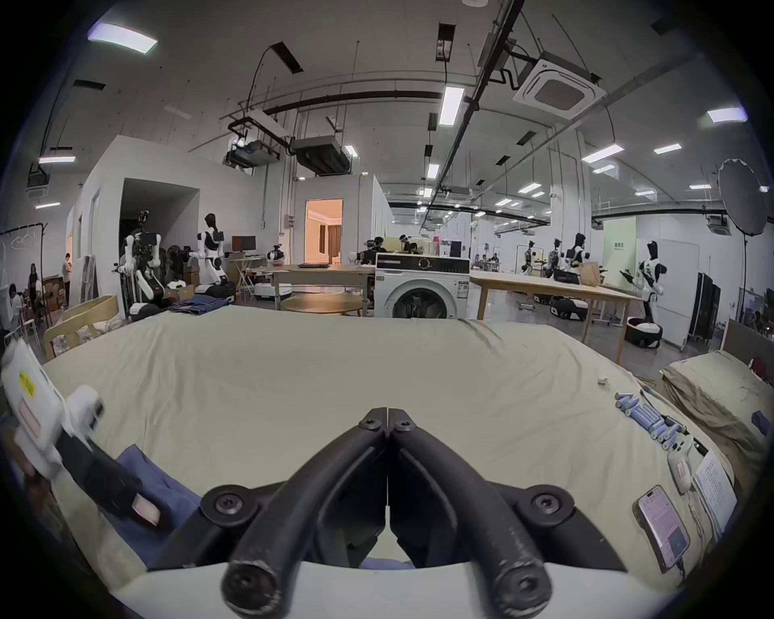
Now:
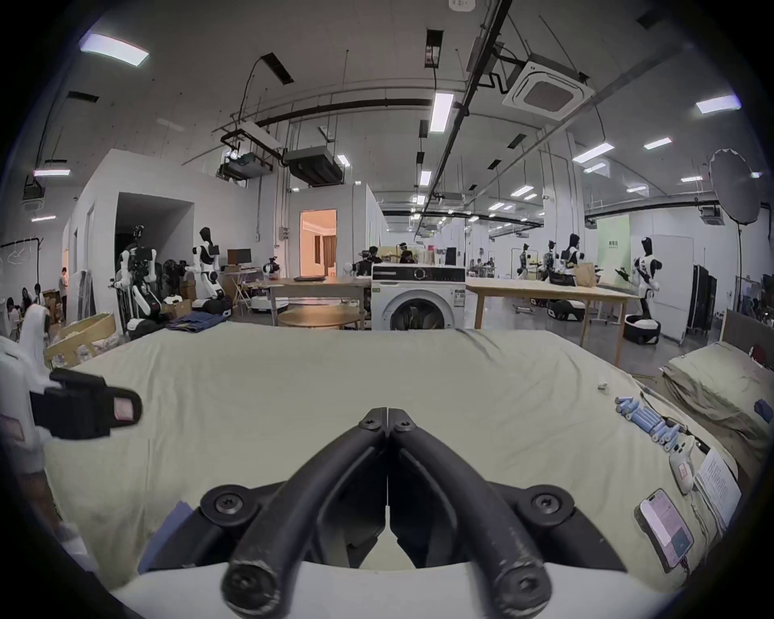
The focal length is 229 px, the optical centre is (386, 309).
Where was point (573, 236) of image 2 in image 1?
[579, 235]
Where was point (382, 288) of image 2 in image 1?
[386, 276]
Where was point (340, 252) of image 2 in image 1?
[344, 242]
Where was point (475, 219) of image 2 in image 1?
[482, 214]
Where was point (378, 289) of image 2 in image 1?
[382, 278]
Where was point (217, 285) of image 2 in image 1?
[220, 272]
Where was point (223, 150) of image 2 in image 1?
[230, 137]
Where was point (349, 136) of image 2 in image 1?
[358, 126]
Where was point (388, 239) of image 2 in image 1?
[393, 231]
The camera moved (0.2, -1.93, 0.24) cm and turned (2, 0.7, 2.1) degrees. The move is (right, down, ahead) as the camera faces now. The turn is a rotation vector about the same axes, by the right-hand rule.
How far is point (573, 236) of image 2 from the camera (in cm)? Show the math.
In image 1: (579, 235)
Lens distortion: too large to triangulate
Depth by eye ≈ 310.5 cm
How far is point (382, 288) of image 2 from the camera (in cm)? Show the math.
In image 1: (386, 276)
Lens distortion: small
Without the rotation = (386, 276) rotated by (-2, -0.7, -2.1) degrees = (382, 284)
Parallax in y = 284 - 288 = -4 px, too small to triangulate
Depth by eye ≈ 138.8 cm
